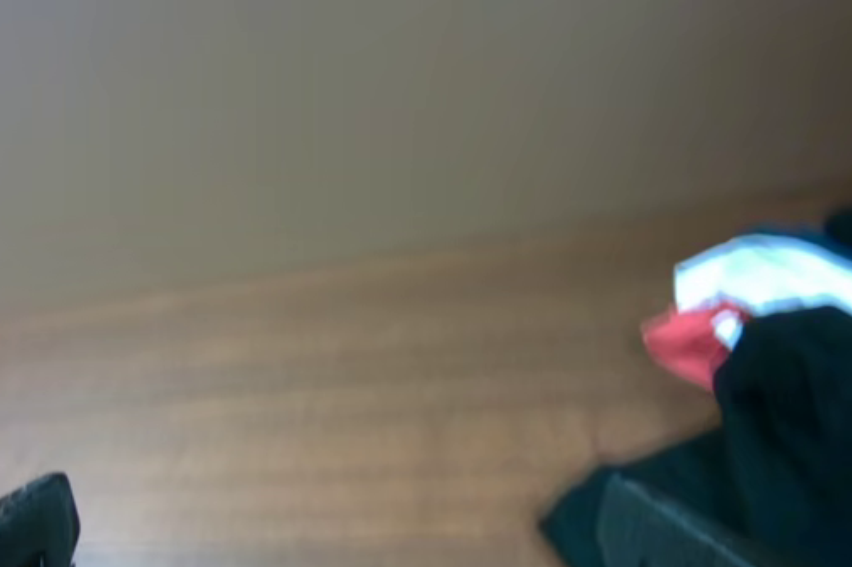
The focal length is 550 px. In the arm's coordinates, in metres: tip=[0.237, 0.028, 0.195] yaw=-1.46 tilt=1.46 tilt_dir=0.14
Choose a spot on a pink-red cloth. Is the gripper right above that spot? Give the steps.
Pink-red cloth: at (682, 333)
Going straight down, the gripper lands: below the image
Error right in the image ≈ 0.198 m
Error up in the image ≈ 0.260 m
Image right, in the arm's axes = (cos(yaw), sin(yaw)) = (cos(-1.46), sin(-1.46)) = (0.111, -0.994)
Image up, in the arm's axes = (-sin(yaw), cos(yaw)) = (0.994, 0.111)
Move = error right × image right + error up × image up = 0.198 × (0.111, -0.994) + 0.260 × (0.994, 0.111) = (0.280, -0.168) m
Goal = tip + move = (0.237, 0.028) + (0.280, -0.168) = (0.517, -0.140) m
Length of the move = √(0.280² + (-0.168)²) = 0.327 m
Lined up (within 0.02 m)? 0.327 ≥ 0.02, so no
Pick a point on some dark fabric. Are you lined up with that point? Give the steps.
Dark fabric: at (787, 476)
Going straight down, the gripper lands: below the image
Error right in the image ≈ 0.187 m
Error up in the image ≈ 0.131 m
Image right, in the arm's axes = (cos(yaw), sin(yaw)) = (cos(-1.46), sin(-1.46)) = (0.111, -0.994)
Image up, in the arm's axes = (-sin(yaw), cos(yaw)) = (0.994, 0.111)
Move = error right × image right + error up × image up = 0.187 × (0.111, -0.994) + 0.131 × (0.994, 0.111) = (0.151, -0.171) m
Goal = tip + move = (0.237, 0.028) + (0.151, -0.171) = (0.388, -0.143) m
Length of the move = √(0.151² + (-0.171)²) = 0.228 m
Lined up (within 0.02 m)? 0.228 ≥ 0.02, so no
